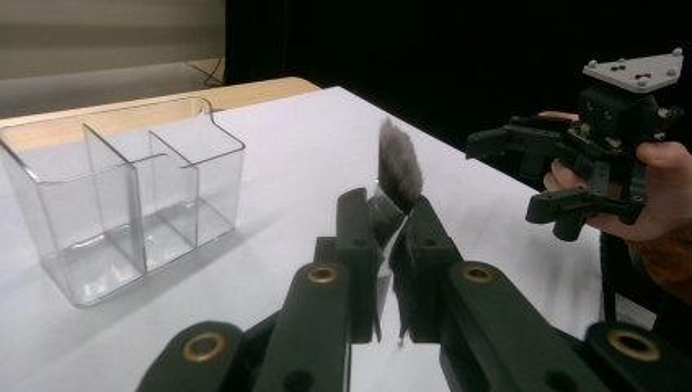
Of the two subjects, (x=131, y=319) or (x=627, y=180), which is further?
(x=627, y=180)

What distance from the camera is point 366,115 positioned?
0.605 metres

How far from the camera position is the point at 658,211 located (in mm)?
291

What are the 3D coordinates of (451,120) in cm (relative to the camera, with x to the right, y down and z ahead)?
(33.0, -24.1, 111.9)

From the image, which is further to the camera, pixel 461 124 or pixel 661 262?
pixel 461 124

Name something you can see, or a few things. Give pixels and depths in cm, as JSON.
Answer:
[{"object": "brush", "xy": [399, 175], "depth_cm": 8.8}]

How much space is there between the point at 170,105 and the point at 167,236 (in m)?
0.097

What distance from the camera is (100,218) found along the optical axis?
199 mm

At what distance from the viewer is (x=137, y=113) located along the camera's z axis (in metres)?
0.245

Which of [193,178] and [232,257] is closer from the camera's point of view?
[193,178]

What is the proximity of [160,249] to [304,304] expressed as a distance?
0.751 ft

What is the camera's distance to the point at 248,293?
0.268 metres

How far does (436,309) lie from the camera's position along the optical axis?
0.261 feet

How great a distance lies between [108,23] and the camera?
4.291 ft

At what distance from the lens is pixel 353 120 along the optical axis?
0.575 meters

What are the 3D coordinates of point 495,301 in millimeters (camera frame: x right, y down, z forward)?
(26, 18, 62)

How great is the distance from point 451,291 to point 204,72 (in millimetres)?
2246

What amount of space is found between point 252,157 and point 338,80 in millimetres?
1033
